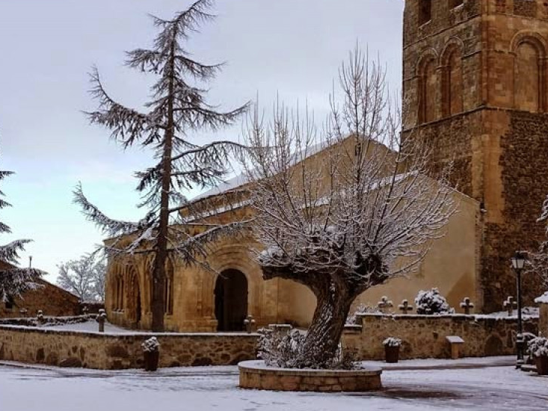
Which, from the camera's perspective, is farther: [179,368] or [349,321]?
[349,321]

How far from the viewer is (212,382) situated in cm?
1773

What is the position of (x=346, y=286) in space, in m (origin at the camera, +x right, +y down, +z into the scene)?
(1.41, 1.58, 17.41)

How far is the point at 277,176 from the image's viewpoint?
18.3 meters

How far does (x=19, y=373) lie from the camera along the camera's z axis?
66.0 ft

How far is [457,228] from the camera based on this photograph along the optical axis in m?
34.1

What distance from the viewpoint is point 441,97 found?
1497 inches

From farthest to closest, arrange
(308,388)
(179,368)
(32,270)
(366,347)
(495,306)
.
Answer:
(32,270), (495,306), (366,347), (179,368), (308,388)

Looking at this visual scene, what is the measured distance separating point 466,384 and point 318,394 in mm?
4506

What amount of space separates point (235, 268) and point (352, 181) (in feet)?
58.0

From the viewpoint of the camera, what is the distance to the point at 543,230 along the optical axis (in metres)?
36.0

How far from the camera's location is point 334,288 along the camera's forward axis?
17677mm

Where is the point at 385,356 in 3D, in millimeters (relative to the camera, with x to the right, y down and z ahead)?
(3254, 4402, 26163)

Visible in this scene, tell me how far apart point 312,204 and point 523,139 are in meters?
20.2

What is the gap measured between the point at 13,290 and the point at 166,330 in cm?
1005

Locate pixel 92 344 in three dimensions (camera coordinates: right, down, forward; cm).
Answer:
(-444, 341, 2178)

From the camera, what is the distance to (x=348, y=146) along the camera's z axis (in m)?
20.1

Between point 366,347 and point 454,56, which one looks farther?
point 454,56

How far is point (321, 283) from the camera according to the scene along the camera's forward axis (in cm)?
1769

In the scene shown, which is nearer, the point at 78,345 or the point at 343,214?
the point at 343,214

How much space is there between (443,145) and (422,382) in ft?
65.9

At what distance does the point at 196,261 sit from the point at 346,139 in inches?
312

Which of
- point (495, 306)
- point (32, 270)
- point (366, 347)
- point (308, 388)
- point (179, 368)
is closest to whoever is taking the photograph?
point (308, 388)
